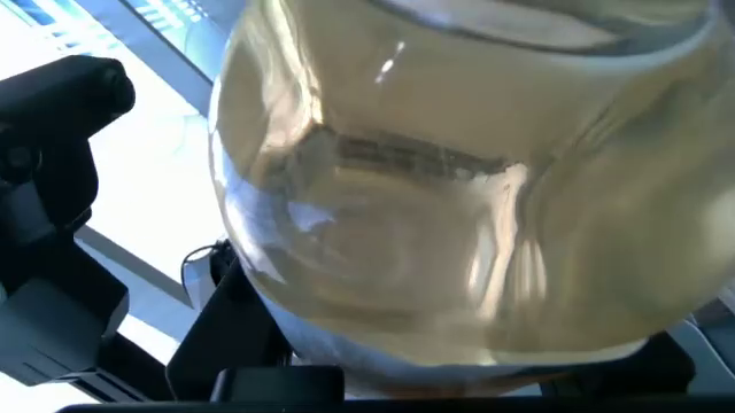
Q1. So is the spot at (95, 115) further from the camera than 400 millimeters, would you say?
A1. No.

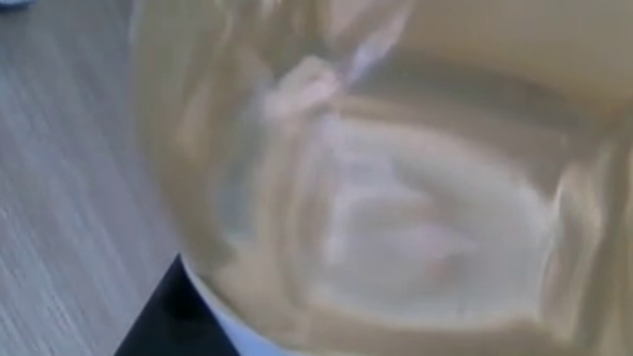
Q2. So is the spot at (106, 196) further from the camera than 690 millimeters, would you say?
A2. No.

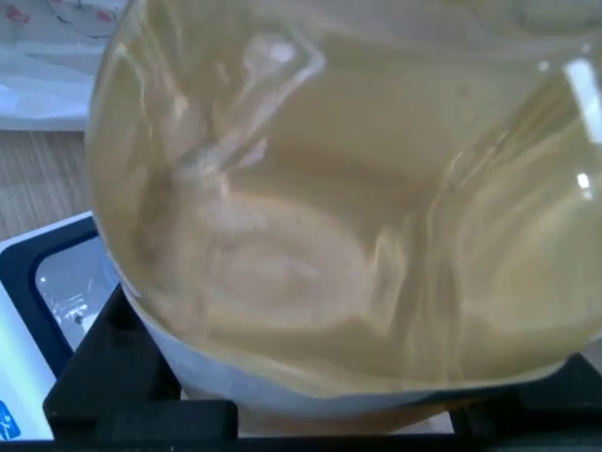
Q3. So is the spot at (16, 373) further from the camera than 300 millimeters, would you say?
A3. No.

